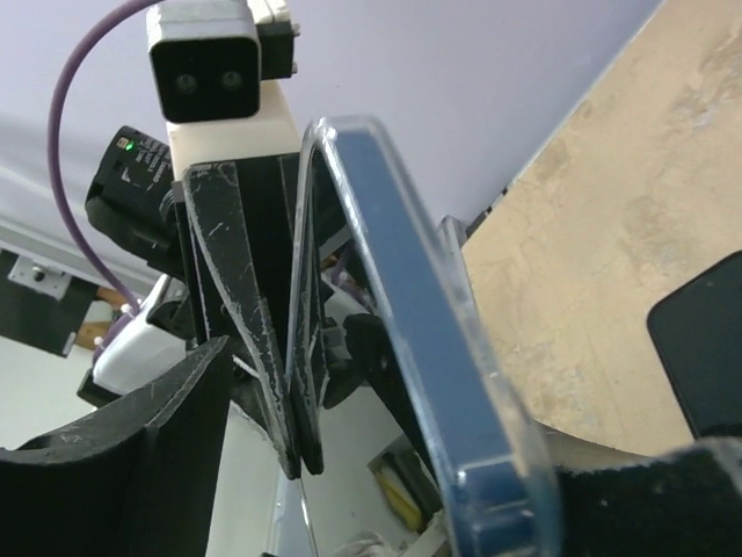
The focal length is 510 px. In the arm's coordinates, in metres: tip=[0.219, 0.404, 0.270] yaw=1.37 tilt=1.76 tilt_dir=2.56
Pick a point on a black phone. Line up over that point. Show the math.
Black phone: at (721, 319)
Where the gripper would land: right of the image
Gap right in the image ≈ 0.069 m, after correcting for the viewing angle (in raw pixels, the point is left of the landing spot)
Gap up in the image ≈ 0.126 m
Image right, in the arm's axes = (cos(yaw), sin(yaw)) = (cos(1.37), sin(1.37)) = (0.199, 0.980)
Image up, in the arm's axes = (-sin(yaw), cos(yaw)) = (-0.980, 0.199)
Move = gap right * image right + gap up * image up = 0.069 * (0.199, 0.980) + 0.126 * (-0.980, 0.199) = (-0.110, 0.093) m
Target = tip + move = (0.219, 0.404) + (-0.110, 0.093) = (0.109, 0.497) m
Distance to move = sqrt((-0.110)^2 + 0.093^2) = 0.144 m
Lined up to begin with (within 0.02 m)? 0.144 >= 0.02, so no
